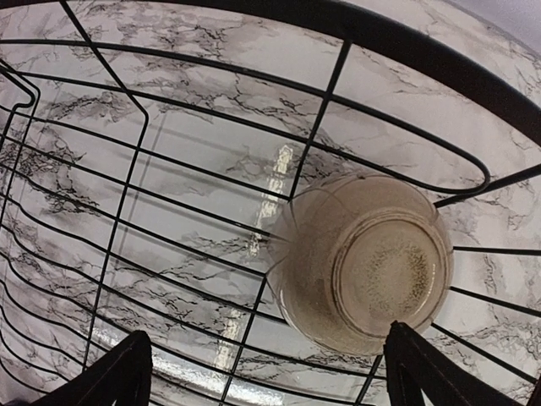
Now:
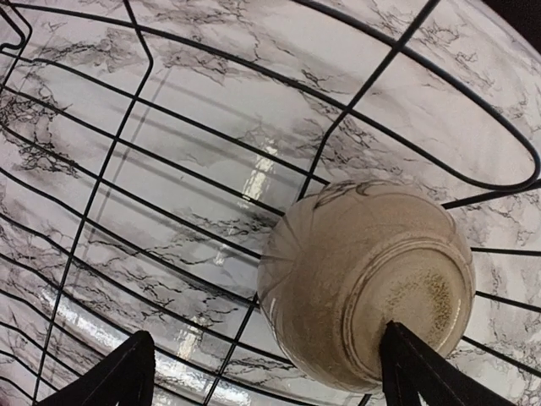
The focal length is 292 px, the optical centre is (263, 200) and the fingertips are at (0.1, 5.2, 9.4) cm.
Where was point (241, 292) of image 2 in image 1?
[247, 299]
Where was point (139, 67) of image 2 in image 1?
[138, 115]
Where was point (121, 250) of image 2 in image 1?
[143, 274]
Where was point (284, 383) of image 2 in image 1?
[294, 376]
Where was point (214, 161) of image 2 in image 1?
[212, 190]
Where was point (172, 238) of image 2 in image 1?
[185, 259]
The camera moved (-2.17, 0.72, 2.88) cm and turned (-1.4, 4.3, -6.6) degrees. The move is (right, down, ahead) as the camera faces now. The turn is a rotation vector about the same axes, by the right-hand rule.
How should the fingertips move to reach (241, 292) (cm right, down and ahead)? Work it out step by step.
In image 1: (247, 299)
Lens distortion: small
With the camera's turn undone = (247, 299) rotated by (1.4, -4.3, 6.6) degrees = (214, 288)
Shift in x = 214 - 241 = -27 px
Pixels from centre = 214 - 263 = -49 px
Depth = (focal length * move right - pixels from centre * move ahead) / shift = (292 * (-2.17) - (-49) * 2.88) / (-27) = (-633.64 - (-141.12)) / (-27) = -492.52 / (-27) = 18.2 cm
Right of the camera = (x - centre x) * depth / focal length = (241 - 263) * 18.2 / 292 = -1.4 cm
Down from the camera = (y - centre y) * depth / focal length = (292 - 200) * 18.2 / 292 = 5.7 cm
Offset = (right, down, depth) - fingertips = (-1.4, 5.7, 18.2) - (0.1, 5.2, 9.4) = (-1.5, 0.5, 8.8) cm
Would the fingertips close on that exact spot? no
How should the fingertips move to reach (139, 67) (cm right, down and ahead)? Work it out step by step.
In image 1: (138, 115)
Lens distortion: too large to triangulate
Depth by eye ≈ 18.4 cm
Right of the camera ≈ -9.1 cm
Down from the camera ≈ -9.7 cm
Offset = (right, down, depth) - fingertips = (-9.1, -9.7, 18.4) - (0.1, 5.2, 9.4) = (-9.2, -14.9, 9.0) cm
Would the fingertips close on that exact spot? no
